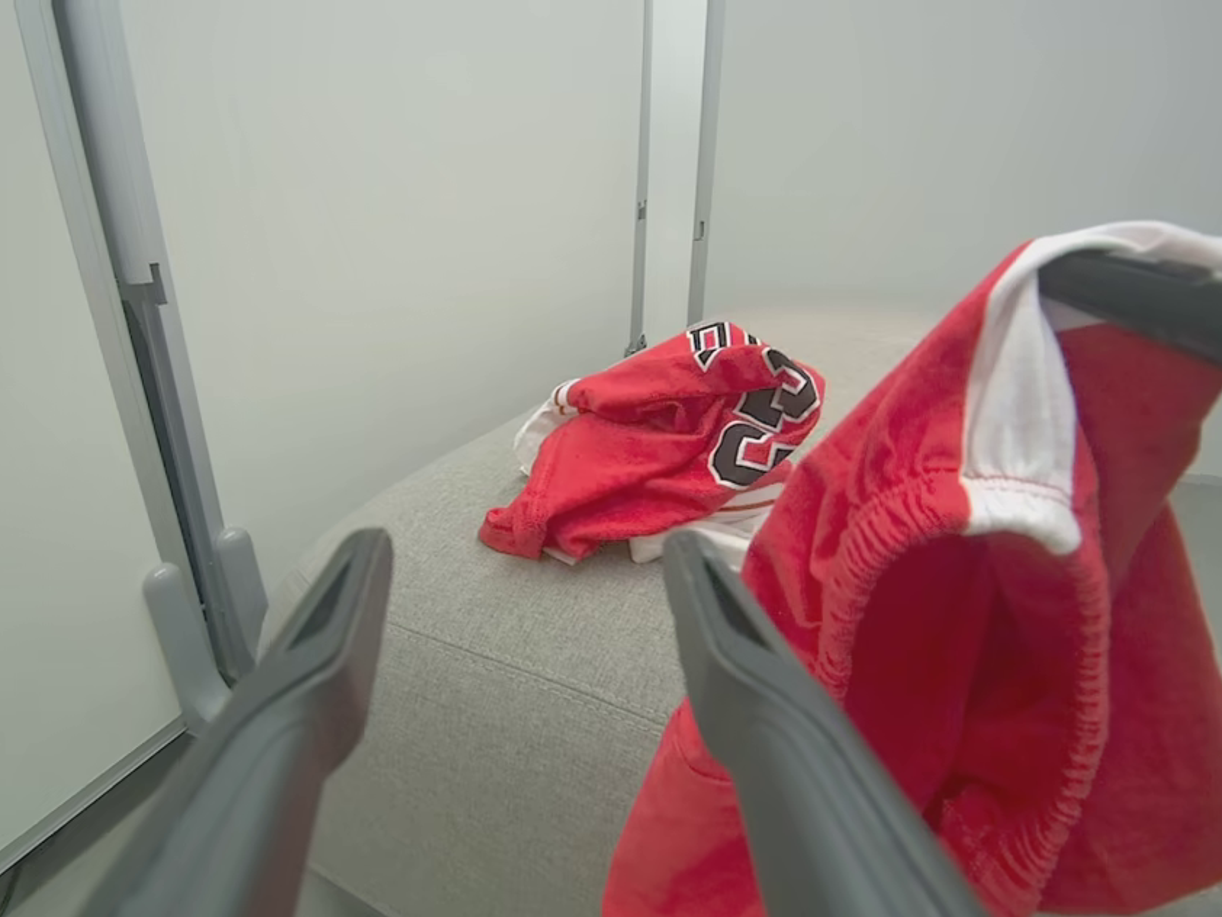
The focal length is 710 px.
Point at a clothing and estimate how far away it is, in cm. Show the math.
Location: (656, 444)
Opposite edges: (608, 541), (722, 322)
Span in the image = sqrt((722 - 608)^2 + (541 - 322)^2) = 247 px
Real span ≈ 14.1 cm
Depth = focal length * real span / span in the image = 710 * 14.1 / 247 = 40.5 cm
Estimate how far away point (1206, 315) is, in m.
0.124
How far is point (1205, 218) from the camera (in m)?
0.932
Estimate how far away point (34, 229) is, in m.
0.509
